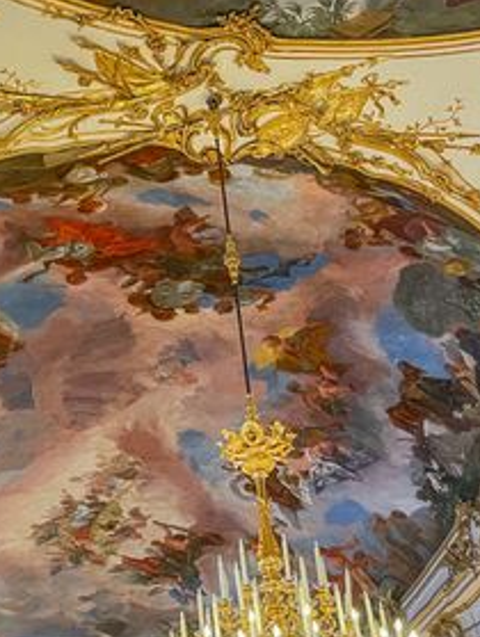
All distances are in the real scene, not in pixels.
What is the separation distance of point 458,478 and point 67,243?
520 cm

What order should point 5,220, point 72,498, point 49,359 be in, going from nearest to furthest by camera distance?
point 5,220 < point 49,359 < point 72,498

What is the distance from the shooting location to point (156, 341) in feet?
38.9

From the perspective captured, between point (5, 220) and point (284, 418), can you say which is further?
point (284, 418)

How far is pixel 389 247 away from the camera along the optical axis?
33.9 feet

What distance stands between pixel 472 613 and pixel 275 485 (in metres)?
2.75

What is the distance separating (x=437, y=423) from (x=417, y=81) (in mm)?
4811

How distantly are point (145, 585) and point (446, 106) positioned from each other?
33.1 ft

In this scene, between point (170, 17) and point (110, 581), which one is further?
point (110, 581)

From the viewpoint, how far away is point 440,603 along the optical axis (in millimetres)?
14076

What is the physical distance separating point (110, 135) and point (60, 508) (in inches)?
274

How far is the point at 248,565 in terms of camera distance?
16044 millimetres

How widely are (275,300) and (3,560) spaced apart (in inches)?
259

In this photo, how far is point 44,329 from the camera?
11331 millimetres

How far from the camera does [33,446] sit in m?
13.1

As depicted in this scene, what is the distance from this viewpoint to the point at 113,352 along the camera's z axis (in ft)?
39.2

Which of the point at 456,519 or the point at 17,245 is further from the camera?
the point at 456,519

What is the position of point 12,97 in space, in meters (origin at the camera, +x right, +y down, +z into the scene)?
(-1.60, -1.56, 8.19)

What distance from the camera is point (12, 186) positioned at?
30.4 feet

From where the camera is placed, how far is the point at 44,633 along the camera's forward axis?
1790cm

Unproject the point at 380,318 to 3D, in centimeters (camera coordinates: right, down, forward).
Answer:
(134, 0, 1118)

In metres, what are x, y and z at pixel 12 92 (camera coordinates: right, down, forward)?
(-1.59, -1.58, 8.15)

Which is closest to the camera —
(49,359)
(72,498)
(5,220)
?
(5,220)
